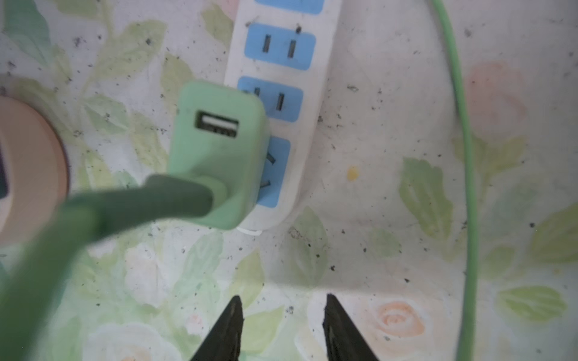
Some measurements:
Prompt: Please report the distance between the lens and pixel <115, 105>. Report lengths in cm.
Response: Pixel <115, 105> is at a depth of 14.0 cm.

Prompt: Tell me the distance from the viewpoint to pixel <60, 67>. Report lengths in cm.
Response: From the viewpoint of this photo, pixel <60, 67> is 14.1 cm away.

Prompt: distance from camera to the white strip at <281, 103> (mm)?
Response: Relative to the camera, the white strip at <281, 103> sits at a depth of 101 mm.

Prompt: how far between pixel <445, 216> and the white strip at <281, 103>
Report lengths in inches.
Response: The vector from pixel <445, 216> to the white strip at <281, 103> has a length of 4.7 in.

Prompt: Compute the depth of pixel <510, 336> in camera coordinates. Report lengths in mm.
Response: Looking through the camera, pixel <510, 336> is about 128 mm away.

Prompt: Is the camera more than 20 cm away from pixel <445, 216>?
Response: no

